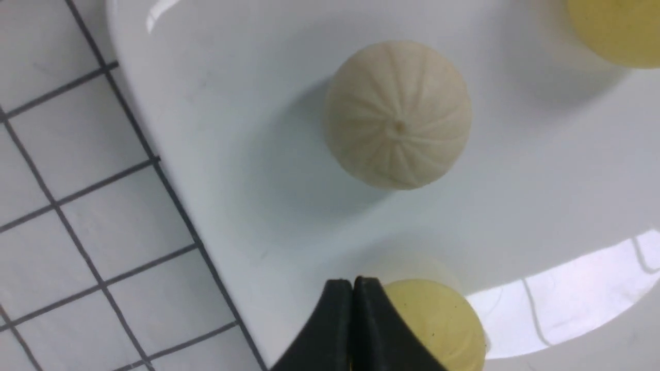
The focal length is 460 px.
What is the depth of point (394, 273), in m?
0.196
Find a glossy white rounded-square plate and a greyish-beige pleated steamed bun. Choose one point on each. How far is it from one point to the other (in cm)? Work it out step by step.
Glossy white rounded-square plate: at (232, 155), depth ≈ 18.4 cm
Greyish-beige pleated steamed bun: at (397, 116), depth ≈ 14.1 cm
Gap across the image ≈ 6.0 cm
Depth gap = 18.4 − 14.1 = 4.3 cm
Straight-line distance = √(gap across the image² + depth gap²) = √(6.0² + 4.3²) = 7.4 cm
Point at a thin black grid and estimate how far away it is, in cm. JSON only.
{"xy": [78, 155], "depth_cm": 20.0}
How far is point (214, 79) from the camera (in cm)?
17.7
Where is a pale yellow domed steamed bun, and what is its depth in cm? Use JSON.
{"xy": [444, 319], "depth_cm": 17.3}
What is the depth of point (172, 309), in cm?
21.4
